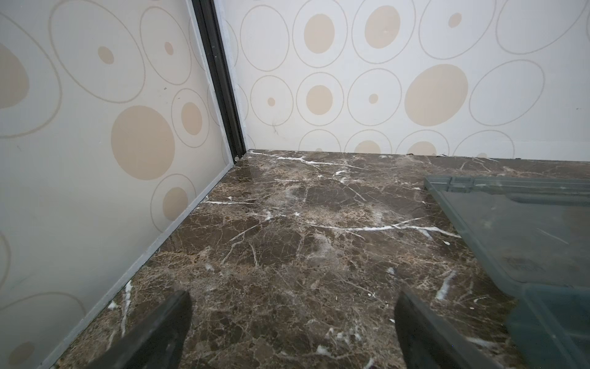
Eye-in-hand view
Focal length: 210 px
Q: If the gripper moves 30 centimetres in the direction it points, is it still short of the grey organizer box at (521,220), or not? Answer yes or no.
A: No
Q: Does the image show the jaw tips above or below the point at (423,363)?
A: The jaw tips appear above the point at (423,363) in the image.
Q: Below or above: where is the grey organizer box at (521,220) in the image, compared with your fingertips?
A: The grey organizer box at (521,220) appears above the fingertips in the image.
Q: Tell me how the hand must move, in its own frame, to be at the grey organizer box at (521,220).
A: The gripper should go 11.5 inches right, 2.7 inches down and 5.9 inches forward.
